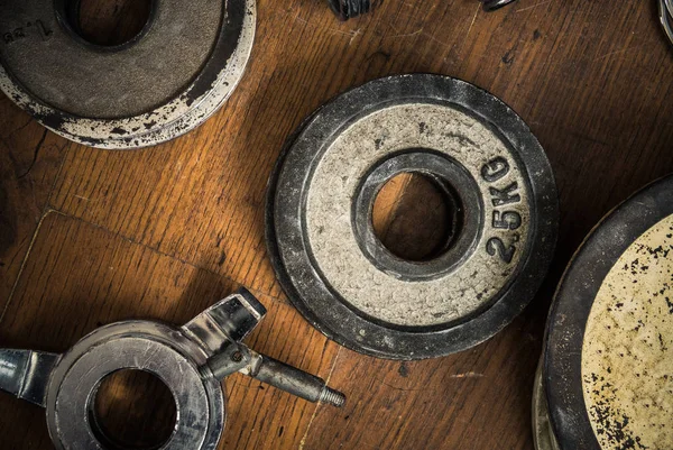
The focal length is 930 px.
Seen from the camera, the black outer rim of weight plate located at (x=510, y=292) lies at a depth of 20.2 inches.
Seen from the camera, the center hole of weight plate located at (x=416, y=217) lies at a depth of 21.4 inches.
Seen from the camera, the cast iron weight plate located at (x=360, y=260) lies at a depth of 20.2 inches.
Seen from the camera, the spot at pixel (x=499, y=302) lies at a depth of 20.2 inches.
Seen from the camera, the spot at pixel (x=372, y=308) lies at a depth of 20.2 inches.
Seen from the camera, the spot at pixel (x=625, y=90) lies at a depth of 21.6 inches.
